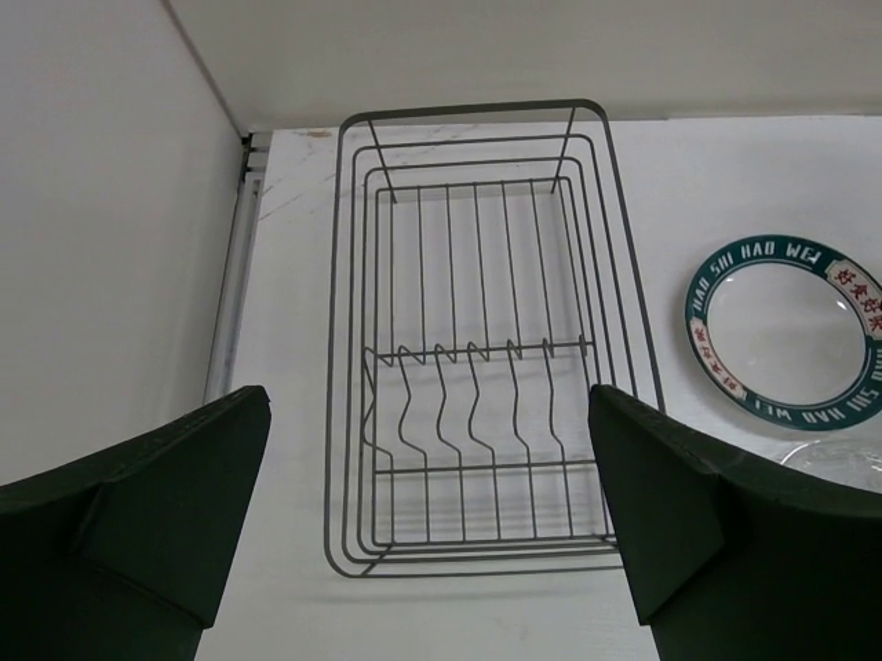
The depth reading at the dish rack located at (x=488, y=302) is 21.5 inches.
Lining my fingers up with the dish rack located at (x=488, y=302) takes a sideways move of 2.0 inches to the right.
